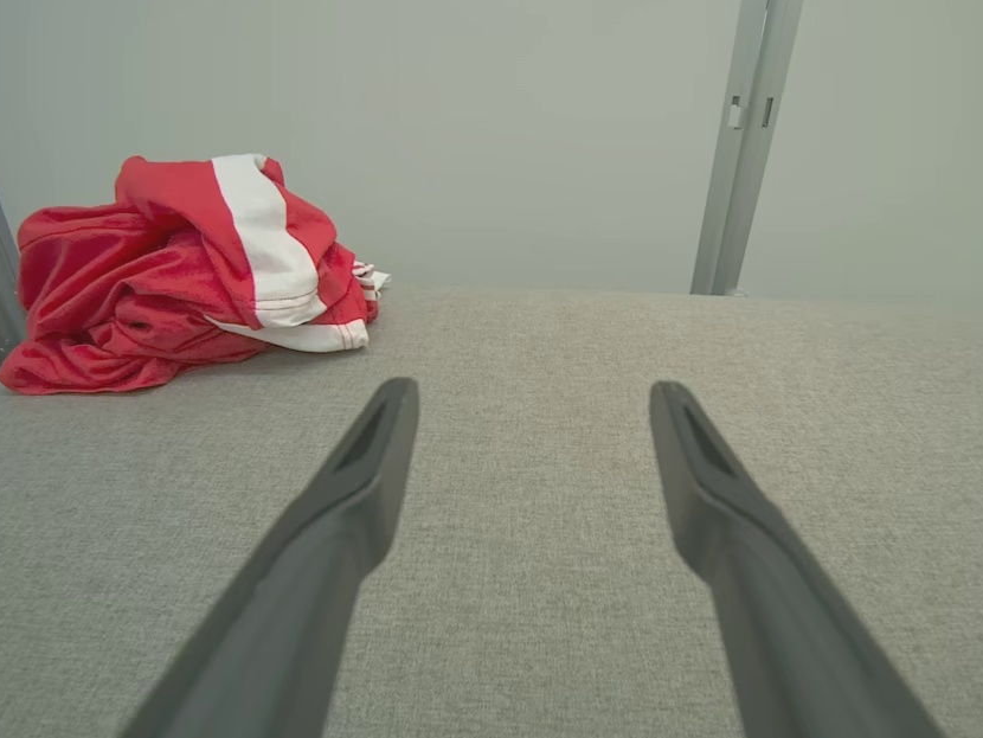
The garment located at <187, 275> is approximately 13cm in width.
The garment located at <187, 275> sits 33cm from the camera.
